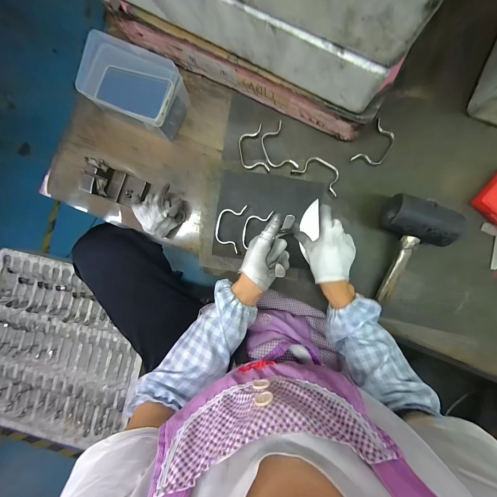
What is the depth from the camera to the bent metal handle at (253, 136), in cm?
46.4
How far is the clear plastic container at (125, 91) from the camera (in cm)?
45.3
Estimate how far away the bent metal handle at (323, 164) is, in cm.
46.1
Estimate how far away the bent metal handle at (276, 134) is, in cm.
46.3
